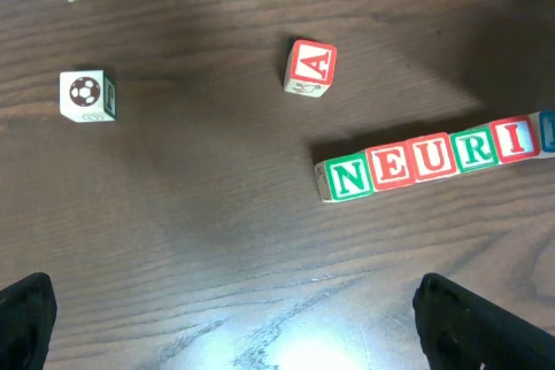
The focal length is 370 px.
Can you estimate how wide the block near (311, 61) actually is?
The real width of the block near (311, 61) is roughly 3.3 cm.
